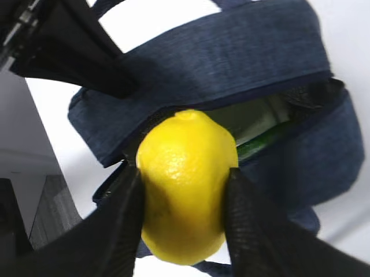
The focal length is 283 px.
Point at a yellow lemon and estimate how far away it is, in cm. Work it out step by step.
Location: (185, 156)
Edge pixels: (187, 109), (187, 265)
Size in pixels = 265 − 109 = 156 px
True size ≈ 6.4 cm
Depth = focal length × true size ÷ size in pixels = 283 × 6.4 ÷ 156 = 11.6 cm
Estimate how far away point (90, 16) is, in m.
0.159
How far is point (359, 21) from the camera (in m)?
0.344
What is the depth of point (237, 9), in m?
0.153
